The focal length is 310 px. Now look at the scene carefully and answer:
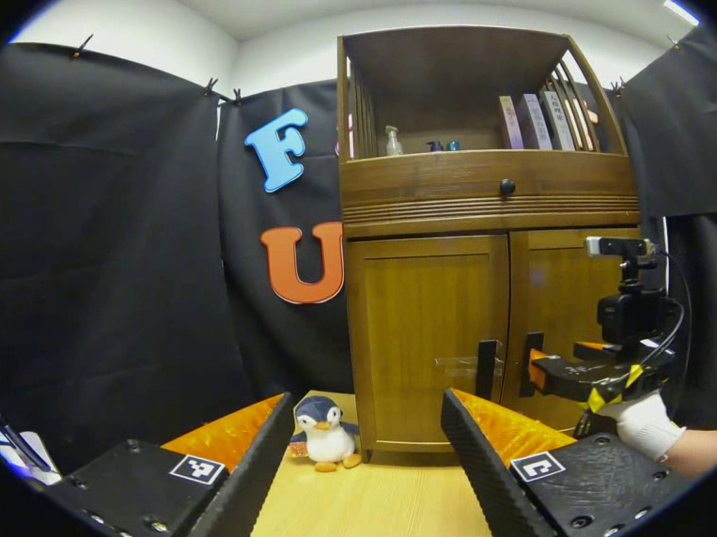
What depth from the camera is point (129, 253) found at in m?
0.667

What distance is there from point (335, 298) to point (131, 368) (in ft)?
2.306

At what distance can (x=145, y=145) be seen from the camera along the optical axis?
2.228ft

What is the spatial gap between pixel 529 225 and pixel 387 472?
0.641 meters

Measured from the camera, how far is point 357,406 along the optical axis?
0.523 meters

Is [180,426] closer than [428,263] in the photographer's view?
No

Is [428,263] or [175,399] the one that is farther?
[175,399]

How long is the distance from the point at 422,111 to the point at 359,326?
722 millimetres

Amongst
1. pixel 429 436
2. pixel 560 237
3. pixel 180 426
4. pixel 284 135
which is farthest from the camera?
pixel 284 135

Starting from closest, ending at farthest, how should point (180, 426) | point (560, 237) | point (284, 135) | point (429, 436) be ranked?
point (560, 237), point (429, 436), point (180, 426), point (284, 135)

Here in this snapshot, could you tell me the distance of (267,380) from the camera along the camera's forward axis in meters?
1.046

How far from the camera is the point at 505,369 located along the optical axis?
17.92 inches

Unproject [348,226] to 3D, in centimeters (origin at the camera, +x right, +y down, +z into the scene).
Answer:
(-1.7, -7.8, 49.0)

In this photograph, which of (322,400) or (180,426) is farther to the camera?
(180,426)

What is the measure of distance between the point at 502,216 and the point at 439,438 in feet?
1.604

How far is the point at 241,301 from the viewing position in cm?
102.8

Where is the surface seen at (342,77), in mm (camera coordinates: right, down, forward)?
(-37, -431, 486)

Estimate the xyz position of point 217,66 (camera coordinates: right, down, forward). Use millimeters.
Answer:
(-678, -1067, 986)

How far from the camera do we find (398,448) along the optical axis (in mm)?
517

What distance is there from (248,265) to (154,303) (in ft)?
1.192

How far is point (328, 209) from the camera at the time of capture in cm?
95.6

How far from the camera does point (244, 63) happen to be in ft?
3.444

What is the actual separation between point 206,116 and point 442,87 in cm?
82.0
